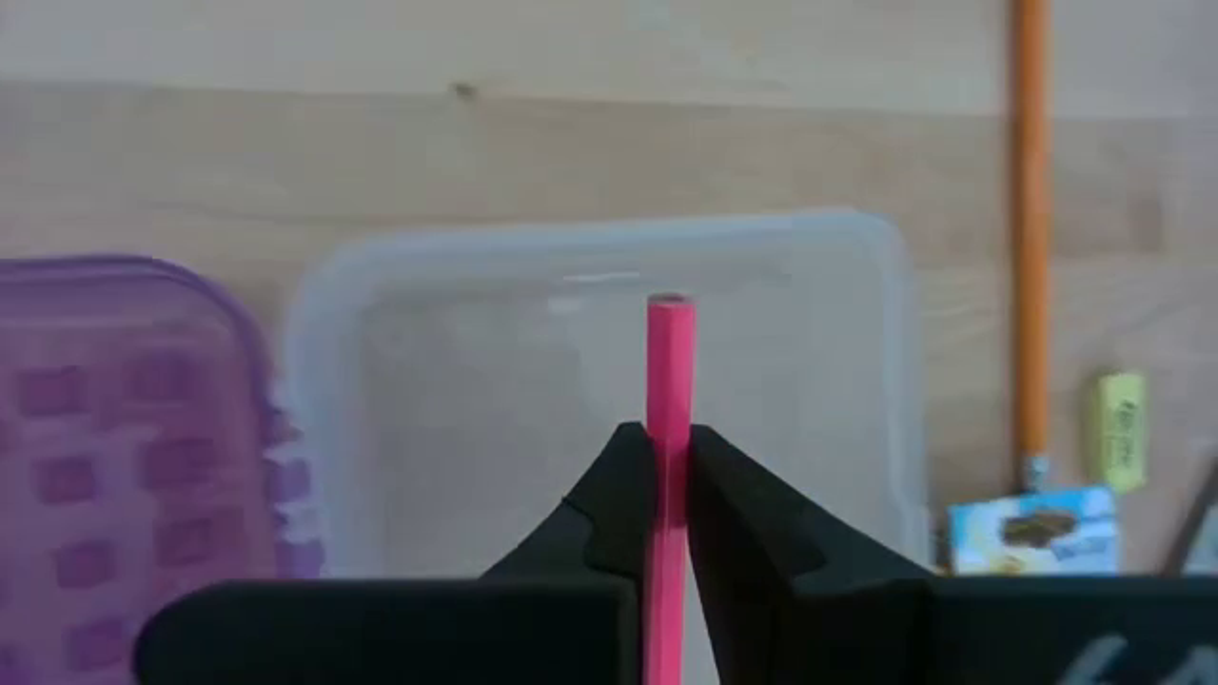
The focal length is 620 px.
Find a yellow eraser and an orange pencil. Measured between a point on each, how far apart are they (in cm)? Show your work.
Yellow eraser: at (1118, 429), depth ≈ 22.4 cm
Orange pencil: at (1034, 200), depth ≈ 20.1 cm
Offset in the image plane ≈ 9.1 cm
Depth offset = 22.4 − 20.1 = 2.3 cm
Total distance = √(offset in the image plane² + depth offset²) = √(9.1² + 2.3²) = 9.4 cm
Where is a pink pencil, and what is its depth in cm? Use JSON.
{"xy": [670, 307], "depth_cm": 9.4}
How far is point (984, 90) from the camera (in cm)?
19.2
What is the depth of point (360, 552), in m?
0.134
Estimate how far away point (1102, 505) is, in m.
0.192
